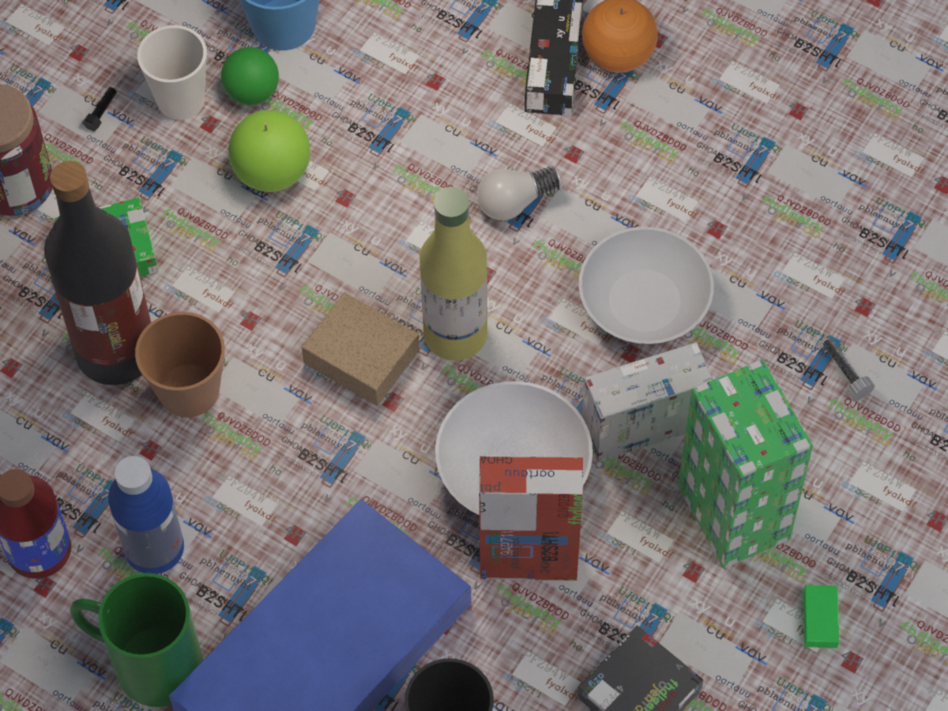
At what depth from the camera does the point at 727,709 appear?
7.294ft

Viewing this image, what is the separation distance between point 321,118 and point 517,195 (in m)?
0.227

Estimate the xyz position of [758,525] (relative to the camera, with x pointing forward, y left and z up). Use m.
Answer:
(2.233, -0.247, -0.148)

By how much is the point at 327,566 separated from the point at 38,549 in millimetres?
252

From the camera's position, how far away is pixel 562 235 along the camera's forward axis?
2453 mm

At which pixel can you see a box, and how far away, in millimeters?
(743,463), 2123 millimeters

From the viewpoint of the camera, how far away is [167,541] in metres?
2.245

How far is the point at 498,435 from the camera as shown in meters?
2.346

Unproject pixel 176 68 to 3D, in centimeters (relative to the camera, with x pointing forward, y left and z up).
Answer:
(252.1, 29.2, 28.2)

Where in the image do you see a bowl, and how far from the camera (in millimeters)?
(646,285), 2421 millimeters

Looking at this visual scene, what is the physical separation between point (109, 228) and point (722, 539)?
59.7 centimetres

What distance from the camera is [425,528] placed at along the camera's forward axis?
7.570ft

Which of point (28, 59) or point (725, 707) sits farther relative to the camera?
point (28, 59)

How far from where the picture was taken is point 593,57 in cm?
251.1

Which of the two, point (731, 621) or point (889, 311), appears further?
point (889, 311)

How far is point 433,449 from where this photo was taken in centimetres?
234.5

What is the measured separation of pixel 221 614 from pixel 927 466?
0.651 meters

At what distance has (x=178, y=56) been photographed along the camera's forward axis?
2508 millimetres

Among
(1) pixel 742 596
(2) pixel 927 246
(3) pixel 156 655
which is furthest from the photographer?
(2) pixel 927 246
